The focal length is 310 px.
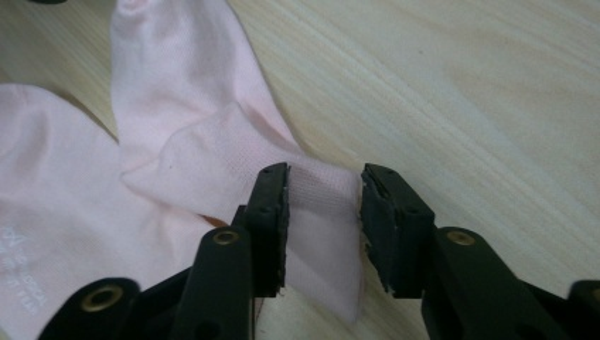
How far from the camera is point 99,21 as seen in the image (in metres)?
0.156

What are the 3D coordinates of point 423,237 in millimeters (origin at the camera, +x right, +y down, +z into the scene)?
(29, 16, 72)

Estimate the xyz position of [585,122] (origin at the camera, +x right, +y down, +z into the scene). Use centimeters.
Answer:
(10.7, -1.8, 11.5)

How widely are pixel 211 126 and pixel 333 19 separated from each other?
0.236 feet

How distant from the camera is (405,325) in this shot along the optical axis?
0.114 meters

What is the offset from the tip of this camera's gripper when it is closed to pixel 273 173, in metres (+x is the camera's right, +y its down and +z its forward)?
(-0.017, -0.005, -0.019)

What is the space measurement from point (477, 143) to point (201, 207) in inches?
4.37

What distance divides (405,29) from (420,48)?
0.037 feet

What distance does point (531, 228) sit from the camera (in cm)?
11.3

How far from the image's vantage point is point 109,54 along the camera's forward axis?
0.152 meters

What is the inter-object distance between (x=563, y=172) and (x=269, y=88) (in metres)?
0.120

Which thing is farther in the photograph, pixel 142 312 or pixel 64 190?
pixel 64 190

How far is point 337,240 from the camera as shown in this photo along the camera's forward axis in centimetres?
12.1

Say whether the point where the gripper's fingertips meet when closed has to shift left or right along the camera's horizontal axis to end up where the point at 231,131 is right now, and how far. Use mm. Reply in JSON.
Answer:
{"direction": "left", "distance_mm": 37}

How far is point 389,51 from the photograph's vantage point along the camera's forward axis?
13.0 centimetres

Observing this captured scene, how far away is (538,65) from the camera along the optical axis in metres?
0.121

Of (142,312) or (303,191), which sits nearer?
(142,312)

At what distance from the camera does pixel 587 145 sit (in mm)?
114

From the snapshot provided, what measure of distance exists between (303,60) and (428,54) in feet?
0.172

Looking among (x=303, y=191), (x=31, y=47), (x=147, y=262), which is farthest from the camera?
(x=31, y=47)

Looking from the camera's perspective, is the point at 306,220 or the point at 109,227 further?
the point at 109,227

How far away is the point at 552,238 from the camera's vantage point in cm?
11.1

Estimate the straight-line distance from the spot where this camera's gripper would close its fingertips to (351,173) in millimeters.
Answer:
17

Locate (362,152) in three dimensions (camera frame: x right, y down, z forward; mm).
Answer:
(26, -7, 126)

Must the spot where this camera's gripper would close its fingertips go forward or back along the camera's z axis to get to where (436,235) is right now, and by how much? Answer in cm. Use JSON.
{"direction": "back", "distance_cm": 4.2}

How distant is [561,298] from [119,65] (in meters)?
0.178

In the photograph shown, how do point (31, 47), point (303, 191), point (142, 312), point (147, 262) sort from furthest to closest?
point (31, 47), point (147, 262), point (303, 191), point (142, 312)
